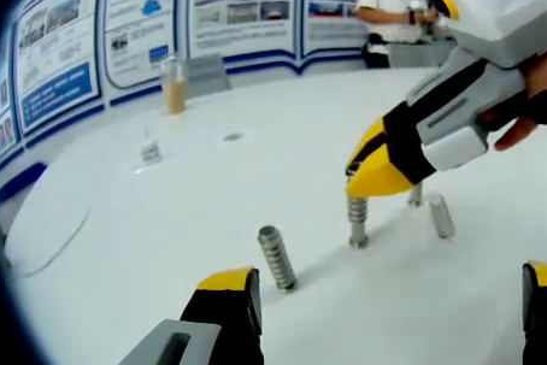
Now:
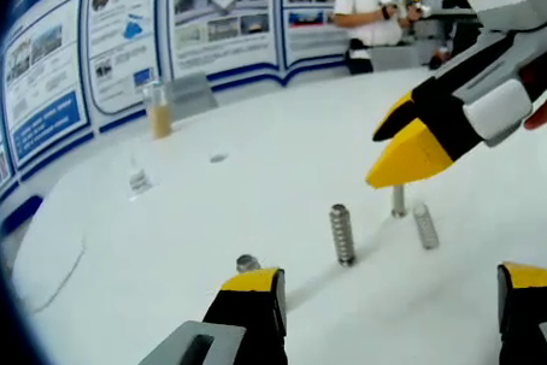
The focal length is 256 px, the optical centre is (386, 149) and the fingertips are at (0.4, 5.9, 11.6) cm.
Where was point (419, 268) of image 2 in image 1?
[433, 255]
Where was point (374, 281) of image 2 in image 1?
[385, 265]
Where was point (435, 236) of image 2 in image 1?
[450, 226]
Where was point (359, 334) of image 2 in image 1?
[368, 315]
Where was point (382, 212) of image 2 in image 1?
[397, 200]
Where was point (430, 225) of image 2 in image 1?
[446, 216]
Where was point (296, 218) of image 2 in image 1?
[310, 199]
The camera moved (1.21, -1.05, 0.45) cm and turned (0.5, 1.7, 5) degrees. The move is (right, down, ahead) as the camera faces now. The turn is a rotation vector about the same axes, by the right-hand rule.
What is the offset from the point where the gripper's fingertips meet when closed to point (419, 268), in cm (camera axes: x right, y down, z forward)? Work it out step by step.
In image 1: (433, 255)
Lens distortion: small
Corrected for the turn = (433, 255) rotated by (-0.5, -1.7, -5) degrees = (434, 253)
Parallax in x = 434 − 419 = 15 px
Pixels from centre = 434 − 386 = 48 px
Depth = (focal length × move right − pixels from centre × move ahead) / parallax = (256 × 1.21 − 48 × 0.45) / 15 = (309.76 − 21.6) / 15 = 288.16 / 15 = 19.2 cm
Right of the camera ≈ 2.7 cm
Down from the camera ≈ 9.7 cm
Offset = (right, down, depth) − fingertips = (2.7, 9.7, 19.2) − (0.4, 5.9, 11.6) = (2.3, 3.8, 7.6) cm
Between the fingers? no
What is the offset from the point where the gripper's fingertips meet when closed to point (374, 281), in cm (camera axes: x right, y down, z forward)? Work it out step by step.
In image 1: (385, 265)
Lens distortion: too large to triangulate
Depth by eye ≈ 18.5 cm
Right of the camera ≈ -1.0 cm
Down from the camera ≈ 10.5 cm
Offset = (right, down, depth) − fingertips = (-1.0, 10.5, 18.5) − (0.4, 5.9, 11.6) = (-1.4, 4.6, 6.9) cm
Between the fingers? no
